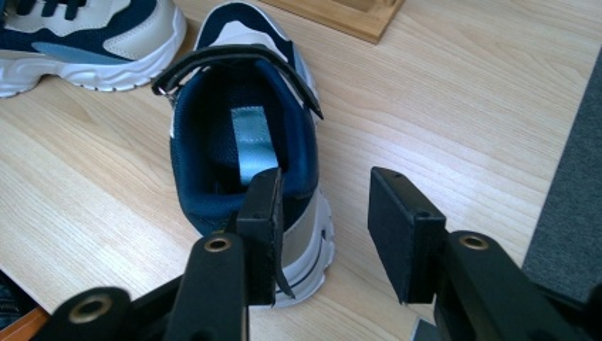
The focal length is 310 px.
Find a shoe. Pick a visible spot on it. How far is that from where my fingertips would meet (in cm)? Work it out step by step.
Where the fingertips would meet: at (324, 188), depth ≈ 11.2 cm
Shoe: at (244, 103), depth ≈ 19.1 cm
Ahead = object depth − fingertip depth = 19.1 − 11.2 = 7.9 cm
Right of the fingertips ≈ -4.3 cm
Down from the fingertips ≈ -4.8 cm
Total distance = √(ahead² + right² + down²) = √(7.9² + (-4.3)² + (-4.8)²) = 10.2 cm
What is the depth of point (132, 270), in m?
0.214
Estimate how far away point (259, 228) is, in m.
0.074
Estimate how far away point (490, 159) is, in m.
0.222
